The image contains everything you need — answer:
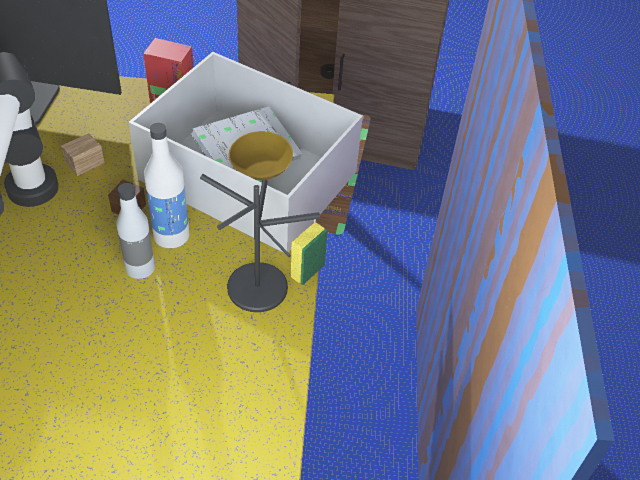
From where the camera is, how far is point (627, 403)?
2569 mm

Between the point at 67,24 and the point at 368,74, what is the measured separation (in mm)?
1336

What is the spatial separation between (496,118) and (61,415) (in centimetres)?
101.5

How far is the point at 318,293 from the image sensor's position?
2791 millimetres

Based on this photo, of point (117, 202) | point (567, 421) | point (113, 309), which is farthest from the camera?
point (117, 202)

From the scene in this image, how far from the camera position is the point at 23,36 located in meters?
1.856

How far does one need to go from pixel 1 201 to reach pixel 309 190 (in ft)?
1.952

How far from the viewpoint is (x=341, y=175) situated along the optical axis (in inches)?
72.12

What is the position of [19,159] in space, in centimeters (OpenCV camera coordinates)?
(-61.9, -16.6, 169.2)

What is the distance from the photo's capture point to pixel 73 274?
1675 mm

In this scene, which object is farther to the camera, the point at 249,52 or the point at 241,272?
the point at 249,52

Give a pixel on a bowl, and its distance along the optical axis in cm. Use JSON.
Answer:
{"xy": [261, 155], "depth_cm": 178.6}

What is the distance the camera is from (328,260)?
2.889m

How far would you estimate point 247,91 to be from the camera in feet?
6.312

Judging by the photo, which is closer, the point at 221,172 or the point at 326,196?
the point at 221,172

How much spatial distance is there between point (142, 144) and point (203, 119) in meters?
0.267

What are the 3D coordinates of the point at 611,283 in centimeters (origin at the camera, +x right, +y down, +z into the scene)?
(102.4, 15.3, 288.6)

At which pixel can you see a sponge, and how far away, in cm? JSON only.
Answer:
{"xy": [308, 253], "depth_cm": 153.7}

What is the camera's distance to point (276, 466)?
4.669 ft
